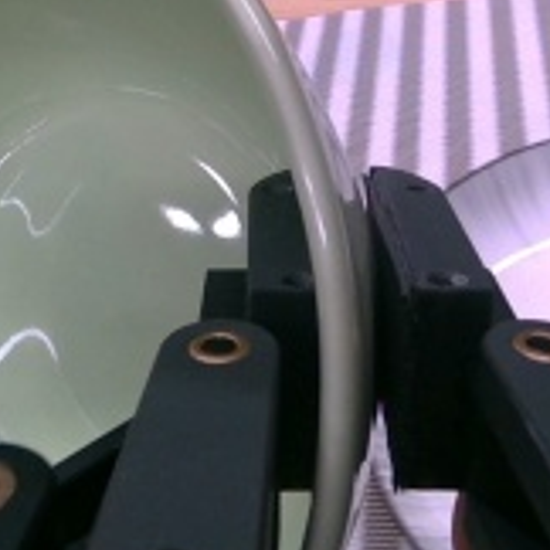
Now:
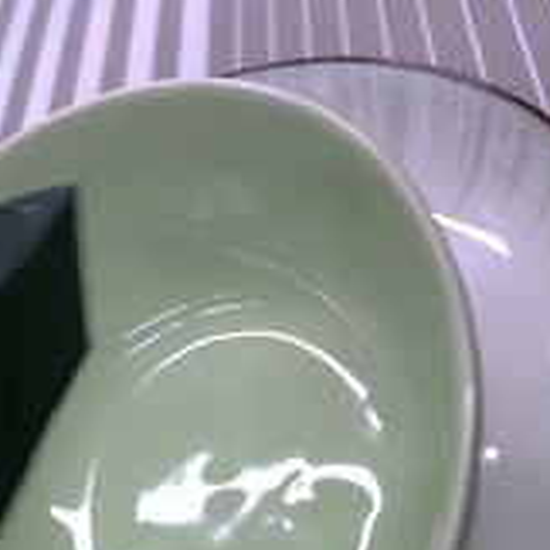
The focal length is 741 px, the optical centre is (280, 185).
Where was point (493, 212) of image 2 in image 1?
out of view
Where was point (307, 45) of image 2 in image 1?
out of view
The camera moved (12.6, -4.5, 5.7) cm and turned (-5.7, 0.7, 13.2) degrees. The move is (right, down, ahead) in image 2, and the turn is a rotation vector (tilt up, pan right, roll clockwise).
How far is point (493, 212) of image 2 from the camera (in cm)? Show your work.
Same point in image 1: out of view, so can't triangulate
Depth ≈ 16.7 cm
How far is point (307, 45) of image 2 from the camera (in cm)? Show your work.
Same point in image 1: out of view, so can't triangulate
Depth ≈ 24.4 cm
